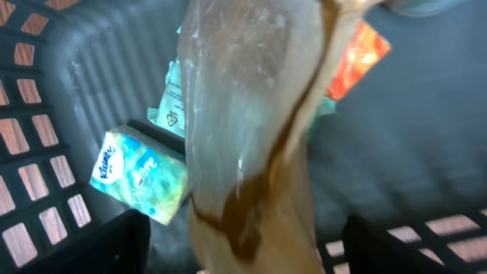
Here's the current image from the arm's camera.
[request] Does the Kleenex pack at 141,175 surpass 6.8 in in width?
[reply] no
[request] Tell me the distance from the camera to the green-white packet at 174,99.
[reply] 7.1 in
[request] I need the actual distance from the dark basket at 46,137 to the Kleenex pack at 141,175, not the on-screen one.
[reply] 3.2 in
